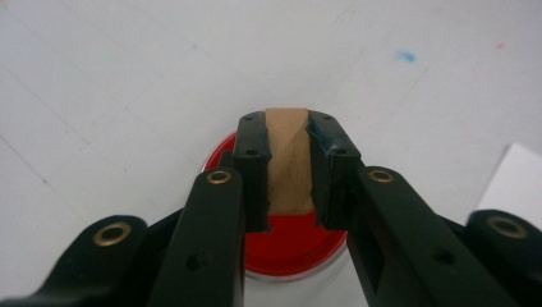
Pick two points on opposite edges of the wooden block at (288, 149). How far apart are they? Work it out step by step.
Actual size ≈ 3.9 cm
Endpoints: (286, 109), (292, 215)
Size in pixels = √((292 − 286)² + (215 − 109)²) = 106 px
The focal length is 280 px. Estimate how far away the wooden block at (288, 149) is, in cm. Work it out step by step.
Depth = focal length × actual size / size in pixels = 280 × 3.9 / 106 = 10.3 cm
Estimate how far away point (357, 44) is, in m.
0.181
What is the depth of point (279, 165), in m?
0.099
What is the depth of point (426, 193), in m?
0.143
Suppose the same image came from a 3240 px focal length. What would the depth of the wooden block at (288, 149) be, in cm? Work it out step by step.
Depth = focal length × actual size / size in pixels = 3240 × 3.9 / 106 = 119.2 cm
